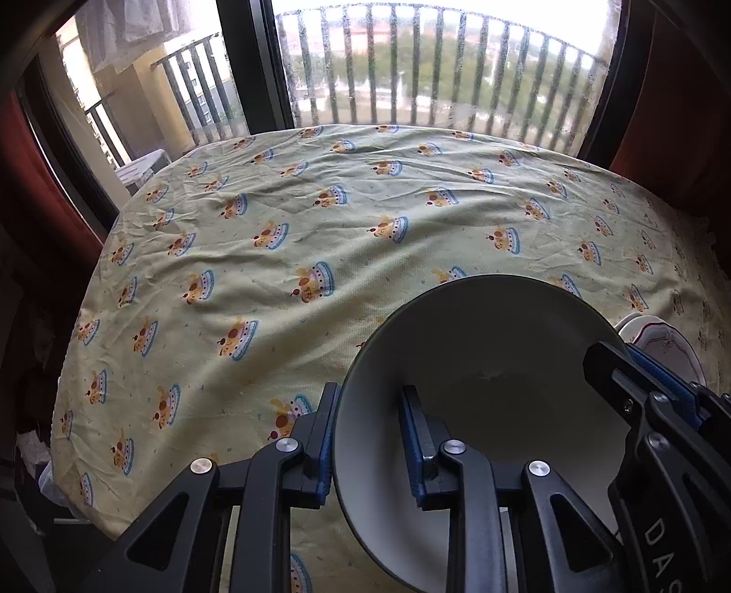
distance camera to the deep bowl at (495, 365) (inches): 5
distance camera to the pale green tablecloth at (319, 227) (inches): 11
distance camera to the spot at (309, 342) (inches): 8
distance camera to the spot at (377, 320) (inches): 8
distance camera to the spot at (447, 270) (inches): 9
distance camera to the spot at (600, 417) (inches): 3
